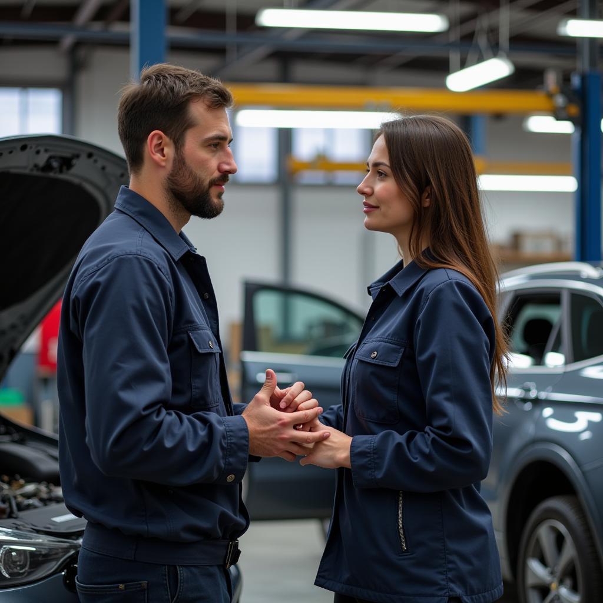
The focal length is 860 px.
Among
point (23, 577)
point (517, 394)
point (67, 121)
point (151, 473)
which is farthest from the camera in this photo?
point (67, 121)

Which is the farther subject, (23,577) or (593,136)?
(593,136)

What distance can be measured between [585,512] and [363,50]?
8.64 m

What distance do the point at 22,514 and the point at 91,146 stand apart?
113 cm

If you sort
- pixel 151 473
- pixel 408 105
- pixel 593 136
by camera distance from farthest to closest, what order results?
pixel 408 105 → pixel 593 136 → pixel 151 473

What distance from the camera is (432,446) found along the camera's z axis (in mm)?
1729

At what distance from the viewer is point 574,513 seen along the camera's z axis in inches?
138

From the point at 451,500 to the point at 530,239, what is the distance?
14.3m

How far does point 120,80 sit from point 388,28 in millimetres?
8619

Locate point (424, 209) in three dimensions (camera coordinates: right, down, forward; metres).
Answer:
(0.28, -0.21, 1.95)

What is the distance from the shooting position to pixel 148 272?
1651mm

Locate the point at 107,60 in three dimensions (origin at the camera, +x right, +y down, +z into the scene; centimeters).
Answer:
(-334, -415, 1487)

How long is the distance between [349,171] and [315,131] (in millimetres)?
3466

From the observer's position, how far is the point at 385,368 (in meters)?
1.83

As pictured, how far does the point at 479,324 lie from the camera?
178 centimetres

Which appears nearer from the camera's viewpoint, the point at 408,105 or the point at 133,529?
the point at 133,529

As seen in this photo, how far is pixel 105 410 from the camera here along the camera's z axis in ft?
5.13

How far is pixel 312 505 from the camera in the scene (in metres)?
4.86

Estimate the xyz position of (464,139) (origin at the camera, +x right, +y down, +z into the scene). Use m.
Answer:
(0.37, -0.37, 1.95)

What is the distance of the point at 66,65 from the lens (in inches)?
578

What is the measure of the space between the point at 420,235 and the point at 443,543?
0.68 metres

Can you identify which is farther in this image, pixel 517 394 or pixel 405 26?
pixel 405 26

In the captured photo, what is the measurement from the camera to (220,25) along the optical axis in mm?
13617
